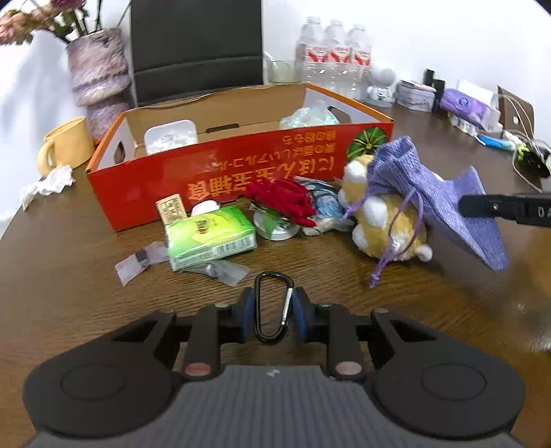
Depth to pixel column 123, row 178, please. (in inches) I'd say 7.5 in.
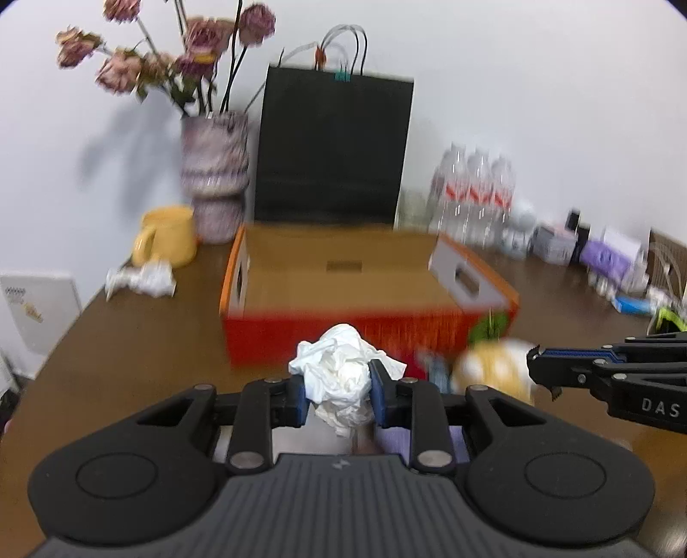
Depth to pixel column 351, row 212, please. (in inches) I'd say 22.4 in.
